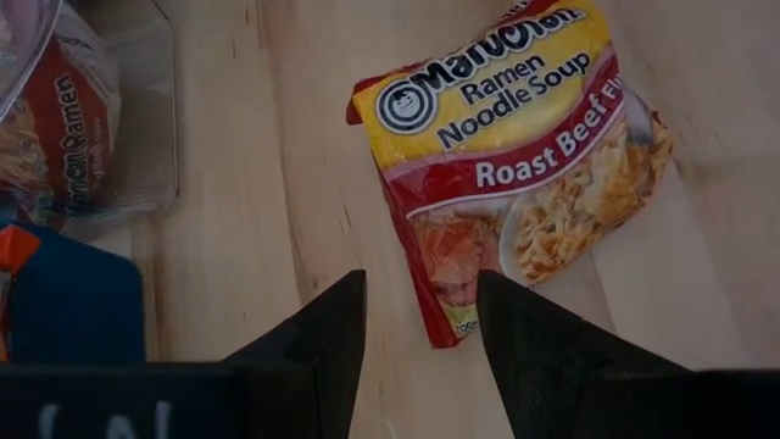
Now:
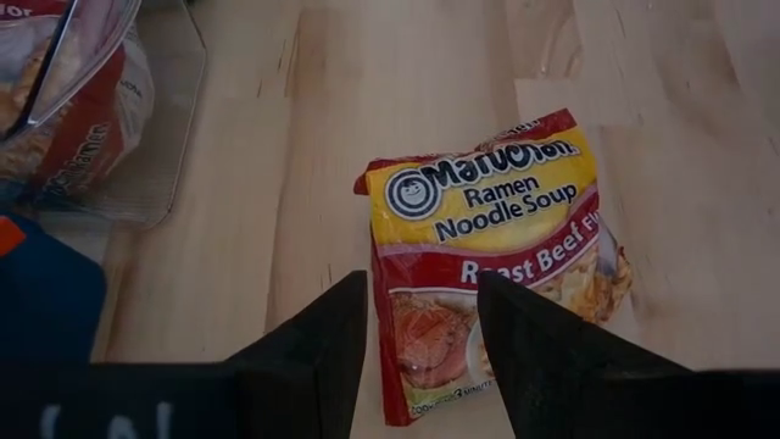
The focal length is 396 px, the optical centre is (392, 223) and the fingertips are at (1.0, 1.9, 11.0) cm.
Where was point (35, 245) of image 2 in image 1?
[56, 249]
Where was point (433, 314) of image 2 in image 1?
[455, 227]
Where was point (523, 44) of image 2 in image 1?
out of view
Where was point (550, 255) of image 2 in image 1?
[571, 137]
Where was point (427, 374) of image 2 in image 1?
[464, 291]
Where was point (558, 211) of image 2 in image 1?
[572, 86]
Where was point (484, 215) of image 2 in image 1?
[488, 109]
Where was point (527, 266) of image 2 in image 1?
[547, 154]
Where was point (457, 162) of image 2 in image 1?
[448, 60]
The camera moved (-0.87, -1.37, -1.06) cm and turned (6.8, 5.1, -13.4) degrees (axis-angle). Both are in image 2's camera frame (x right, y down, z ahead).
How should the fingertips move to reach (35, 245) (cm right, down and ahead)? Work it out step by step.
Same point in image 1: (56, 249)
Lens distortion: small
With the camera's turn undone = (56, 249) rotated by (-6.8, -5.1, 13.4) degrees = (-13, 210)
Disparity in x = -13 - 35 = -48 px
Pixels from centre = -13 - 392 = -405 px
Depth = (focal length * move right - pixels from centre * move ahead) / disparity = (396 * (-0.87) - (-405) * (-1.06)) / (-48) = (-344.52 - 429.3) / (-48) = -773.82 / (-48) = 16.1 cm
Right of the camera ≈ -14.7 cm
Down from the camera ≈ 0.9 cm
From the fingertips = (right, down, depth) - fingertips = (-14.7, 0.9, 16.1) - (1.0, 1.9, 11.0) = (-15.7, -1.0, 5.1) cm
Would closing now pinch that exact spot? no
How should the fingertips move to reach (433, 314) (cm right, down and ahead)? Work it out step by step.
Same point in image 1: (455, 227)
Lens distortion: small
With the camera's turn undone = (455, 227) rotated by (-6.8, -5.1, 13.4) degrees = (412, 284)
Disparity in y = 284 - 314 = -30 px
Pixels from centre = 284 - 223 = 61 px
Depth = (focal length * move down - pixels from centre * move ahead) / disparity = (396 * (-1.37) - 61 * (-1.06)) / (-30) = (-542.52 - (-64.66)) / (-30) = -477.86 / (-30) = 15.9 cm
Right of the camera = (x - centre x) * depth / focal length = (433 - 392) * 15.9 / 396 = 1.6 cm
Down from the camera = (y - centre y) * depth / focal length = (314 - 223) * 15.9 / 396 = 3.7 cm
From the fingertips = (right, down, depth) - fingertips = (1.6, 3.7, 15.9) - (1.0, 1.9, 11.0) = (0.6, 1.8, 4.9) cm
Would closing now pinch that exact spot? no
